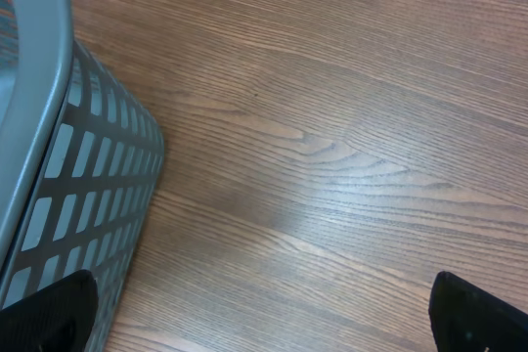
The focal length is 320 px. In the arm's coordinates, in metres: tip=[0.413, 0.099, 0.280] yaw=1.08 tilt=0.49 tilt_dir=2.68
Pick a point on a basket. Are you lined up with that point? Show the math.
Basket: pixel (63, 165)
Spot straight below the gripper: (262, 214)
Error right in the image ≈ -0.103 m
Error up in the image ≈ 0.042 m
Image right, in the arm's axes = (cos(yaw), sin(yaw)) = (cos(1.08), sin(1.08)) = (0.471, 0.882)
Image up, in the arm's axes = (-sin(yaw), cos(yaw)) = (-0.882, 0.471)
Move = error right × image right + error up × image up = -0.103 × (0.471, 0.882) + 0.042 × (-0.882, 0.471) = (-0.086, -0.071) m
New position = tip + move = (0.413, 0.099) + (-0.086, -0.071) = (0.327, 0.028) m
Length of the move = √((-0.086)² + (-0.071)²) = 0.112 m
Lined up (within 0.02 m)? 0.112 ≥ 0.02, so no
